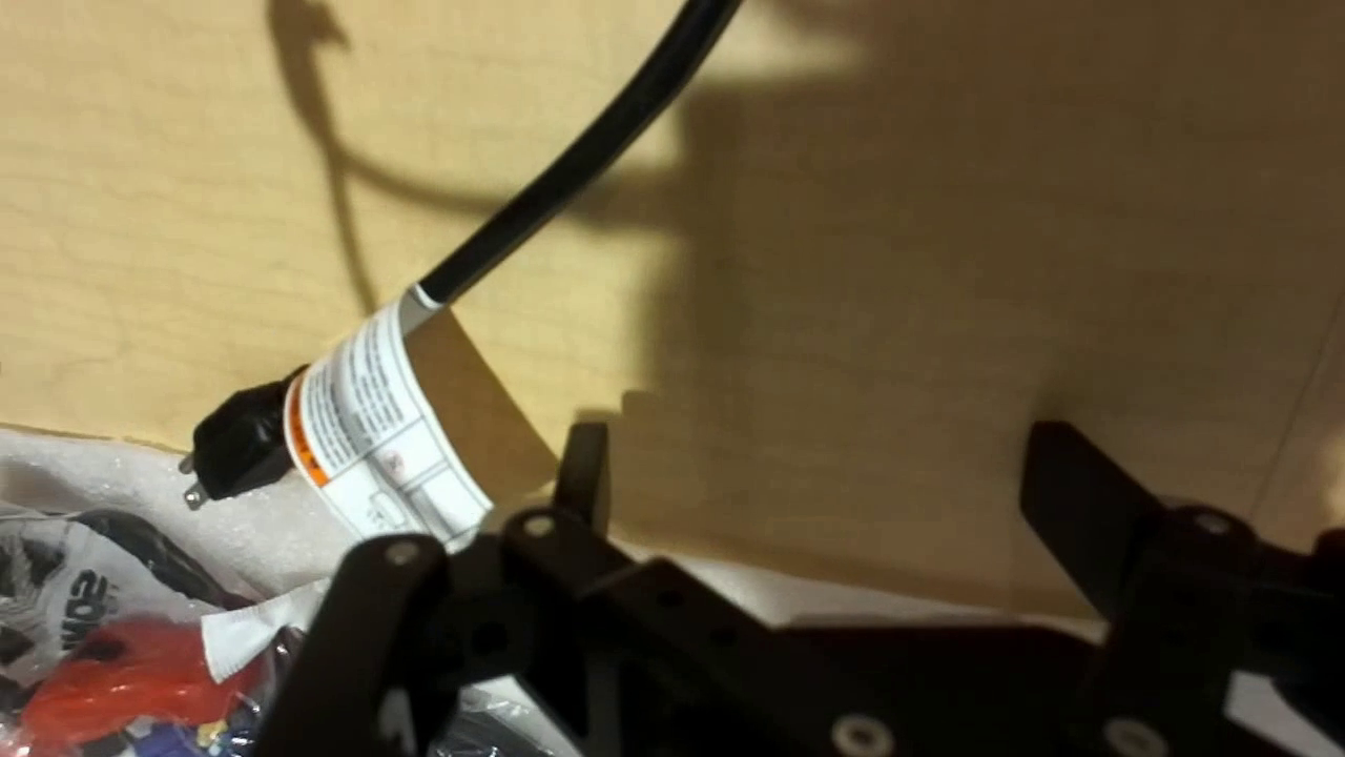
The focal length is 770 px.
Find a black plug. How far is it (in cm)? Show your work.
Location: (240, 461)
Endpoints: (229, 397), (262, 485)
Size in the image = sqrt((262 - 229)^2 + (485 - 397)^2) = 94 px
Physical size ≈ 2.7 cm
Distance = focal length * physical size / size in the image = 770 * 2.7 / 94 = 22.1 cm
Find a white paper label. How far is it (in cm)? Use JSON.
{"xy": [371, 448], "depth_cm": 17.5}
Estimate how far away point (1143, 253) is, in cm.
13.6
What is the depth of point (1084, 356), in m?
0.147
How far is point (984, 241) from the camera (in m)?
0.144
